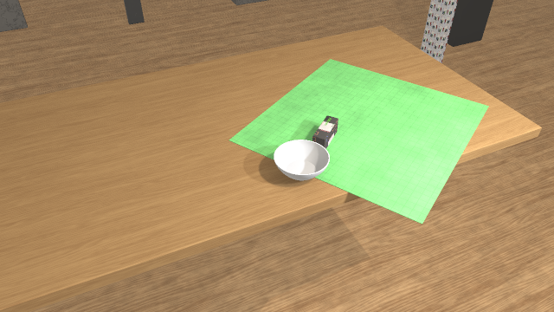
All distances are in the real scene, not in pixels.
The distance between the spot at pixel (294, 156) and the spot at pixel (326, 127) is 97 millimetres.
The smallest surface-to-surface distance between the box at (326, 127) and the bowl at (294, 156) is 18 millimetres.
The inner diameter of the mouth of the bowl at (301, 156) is 105 millimetres.
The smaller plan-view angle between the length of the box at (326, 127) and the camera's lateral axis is 65°.
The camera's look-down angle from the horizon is 39°.
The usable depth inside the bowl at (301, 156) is 34 millimetres.
